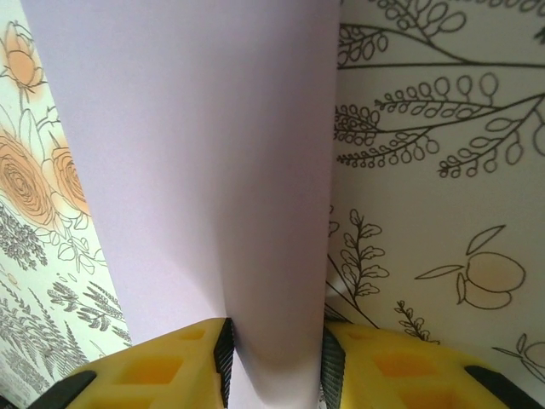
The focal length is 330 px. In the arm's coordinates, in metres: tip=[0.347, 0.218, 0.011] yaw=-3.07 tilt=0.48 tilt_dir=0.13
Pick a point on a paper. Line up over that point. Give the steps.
Paper: at (196, 106)
Going straight down, the gripper lands at: (279, 331)
Error right in the picture ≈ -0.020 m
Error up in the picture ≈ 0.061 m
Picture right, in the arm's axes = (cos(yaw), sin(yaw)) = (cos(-3.07), sin(-3.07)) = (-0.997, -0.072)
Picture up, in the arm's axes = (-sin(yaw), cos(yaw)) = (0.072, -0.997)
Move = error right × picture right + error up × picture up = -0.020 × (-0.997, -0.072) + 0.061 × (0.072, -0.997) = (0.024, -0.059) m
Goal = tip + move = (0.347, 0.218) + (0.024, -0.059) = (0.371, 0.159) m
Length of the move = √(0.024² + (-0.059)²) = 0.064 m
Lined up before the move (within 0.02 m)? 0.064 ≥ 0.02, so no
